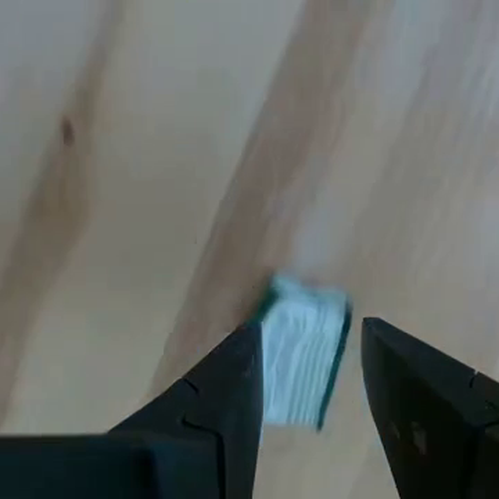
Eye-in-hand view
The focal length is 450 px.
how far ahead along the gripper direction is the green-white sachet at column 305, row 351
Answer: About 46 millimeters.
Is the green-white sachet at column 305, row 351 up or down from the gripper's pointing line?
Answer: Down.
